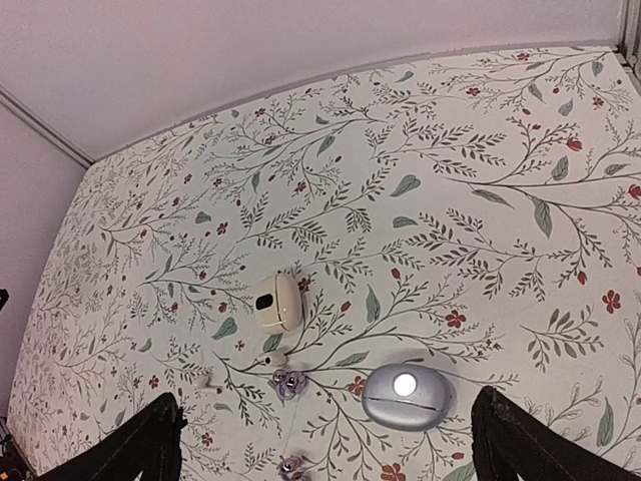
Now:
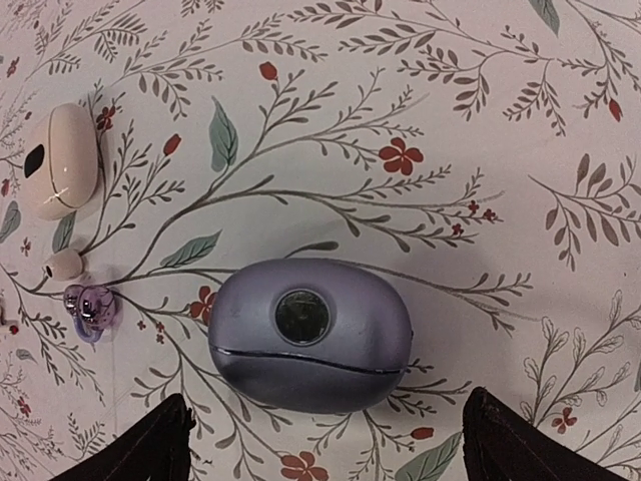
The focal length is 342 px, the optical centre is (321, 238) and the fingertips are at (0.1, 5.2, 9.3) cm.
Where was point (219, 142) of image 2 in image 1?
[371, 308]
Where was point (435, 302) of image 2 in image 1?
[467, 387]
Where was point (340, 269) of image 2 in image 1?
[423, 368]
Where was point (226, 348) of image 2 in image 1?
[371, 397]
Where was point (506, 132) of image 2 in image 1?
[509, 303]
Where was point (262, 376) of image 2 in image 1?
[385, 411]
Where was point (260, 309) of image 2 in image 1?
[388, 382]
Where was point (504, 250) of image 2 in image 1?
[504, 362]
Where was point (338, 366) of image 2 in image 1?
[418, 405]
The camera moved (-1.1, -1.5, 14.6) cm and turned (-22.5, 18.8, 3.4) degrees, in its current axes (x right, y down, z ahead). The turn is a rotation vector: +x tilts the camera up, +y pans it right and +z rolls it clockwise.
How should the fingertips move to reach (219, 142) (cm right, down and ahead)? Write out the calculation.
Same point in image 1: (371, 308)
Lens distortion: too large to triangulate
Depth: about 12.7 cm
Right of the camera: about -4.0 cm
Down from the camera: about -3.8 cm
From the fingertips = (right, down, depth) - fingertips = (-4.0, -3.8, 12.7) - (0.1, 5.2, 9.3) = (-4.1, -9.0, 3.4) cm
Between the fingers? no
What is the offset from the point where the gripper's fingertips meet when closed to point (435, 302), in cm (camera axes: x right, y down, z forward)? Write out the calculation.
Same point in image 1: (467, 387)
Lens distortion: too large to triangulate
Depth: about 11.3 cm
Right of the camera: about 4.0 cm
Down from the camera: about 2.2 cm
From the fingertips = (right, down, depth) - fingertips = (4.0, 2.2, 11.3) - (0.1, 5.2, 9.3) = (3.9, -3.0, 2.0) cm
Between the fingers? no
